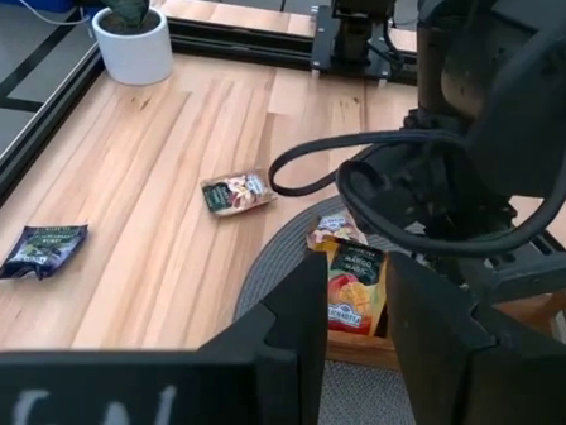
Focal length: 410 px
(1) Along the approach vector, what's the offset from the TCP to the dark blue sachet, in centimeters? Answer in a sentence.
Solution: Moving straight along its axis, the tool tip reaches the level of the dark blue sachet after 26.1 cm.
(2) Lateral shift needed to align the end effector with the dark blue sachet, in centimeters? Answer in a sentence.
Solution: The lateral offset of the dark blue sachet from the gripper fingertips is 28.0 cm left.
